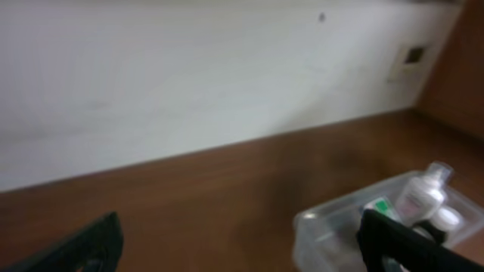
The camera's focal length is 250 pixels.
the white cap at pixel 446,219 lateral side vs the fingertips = right
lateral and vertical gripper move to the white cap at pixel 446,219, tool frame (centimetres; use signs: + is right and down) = (32.0, 21.3)
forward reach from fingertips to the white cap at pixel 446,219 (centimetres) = 21.6
